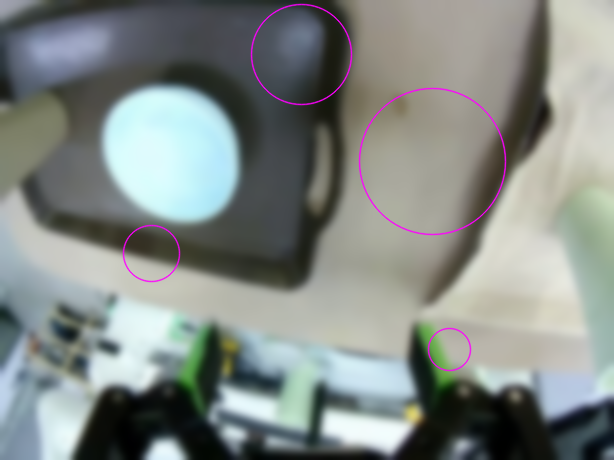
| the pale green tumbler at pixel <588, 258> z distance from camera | 20.2cm |
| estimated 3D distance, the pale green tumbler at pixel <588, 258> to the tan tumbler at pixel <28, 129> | 48.0cm |
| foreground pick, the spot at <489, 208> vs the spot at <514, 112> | The spot at <514, 112> |
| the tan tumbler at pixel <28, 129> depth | 23.3cm |
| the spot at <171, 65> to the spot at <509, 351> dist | 53.9cm |
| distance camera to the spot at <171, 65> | 24.2cm |
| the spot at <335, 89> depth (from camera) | 22.0cm |
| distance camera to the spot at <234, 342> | 82.2cm |
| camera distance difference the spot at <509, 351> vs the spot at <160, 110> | 21.7cm |
